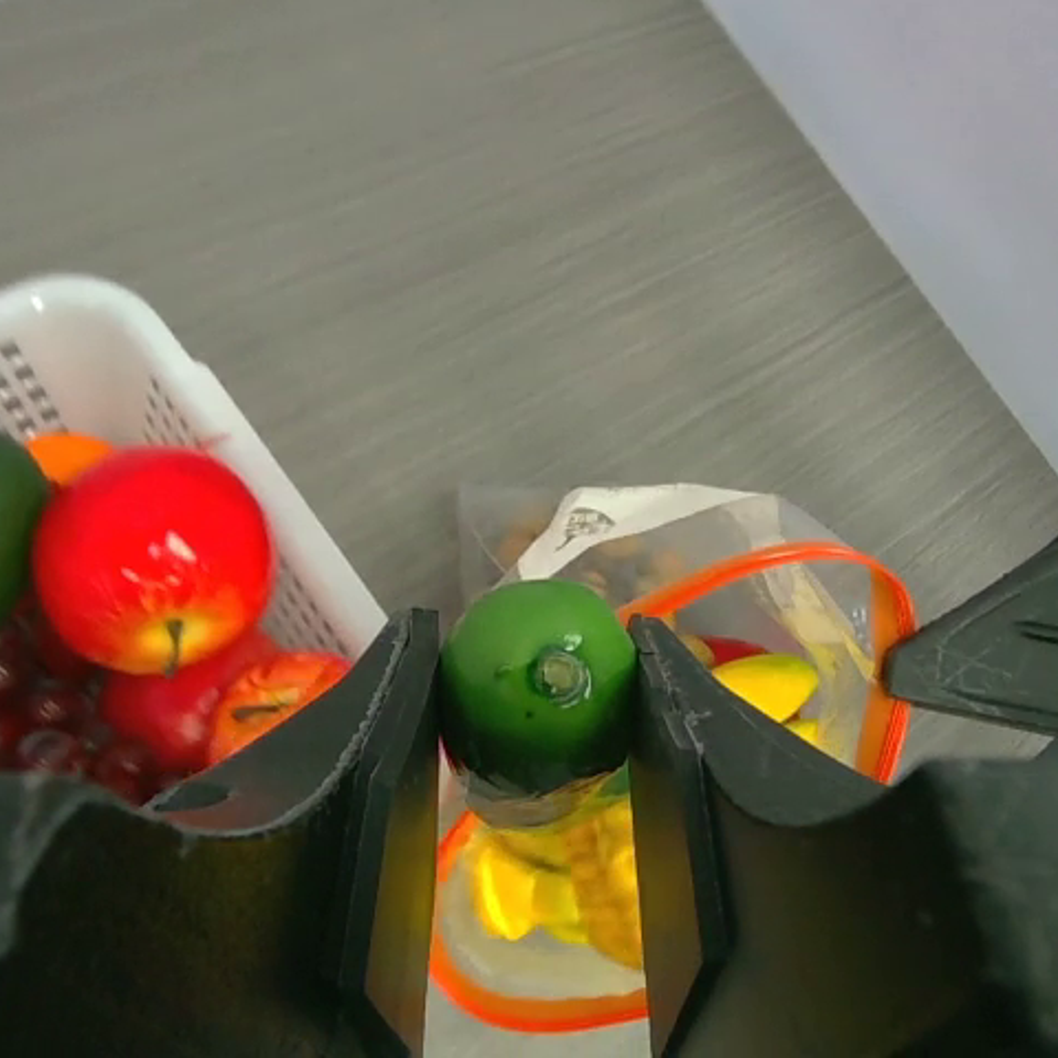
- Depth to the basket, please.
- 13.9 inches
- how wide the red fruit at (153,549) is?
- 2.9 inches
- Where along the depth axis is the red fruit at (153,549), counting from the camera?
- 10.9 inches
- Can you measure the red fruit at (153,549) to the basket at (47,353)?
- 5.3 inches
